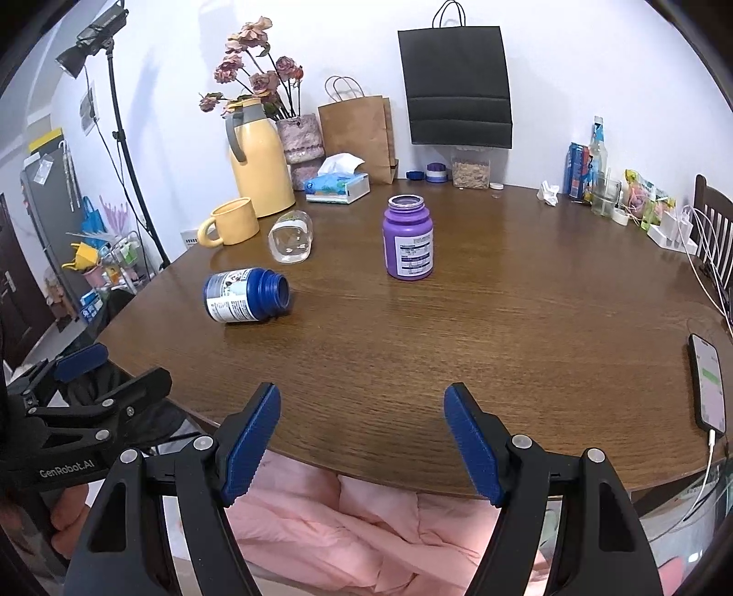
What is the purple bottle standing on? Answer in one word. Table
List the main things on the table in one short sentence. There are a mug, a pitcher, a vase of flowers, a paper bag, a tissue pack, a clear jar, two plastic bottles, drinks and a phone.
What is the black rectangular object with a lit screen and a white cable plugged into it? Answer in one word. Phone
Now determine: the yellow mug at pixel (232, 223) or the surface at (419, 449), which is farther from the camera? yellow mug at pixel (232, 223)
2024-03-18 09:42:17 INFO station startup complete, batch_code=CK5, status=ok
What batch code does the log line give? The batch code is CK5.
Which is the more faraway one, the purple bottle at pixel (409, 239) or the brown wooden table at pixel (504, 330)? purple bottle
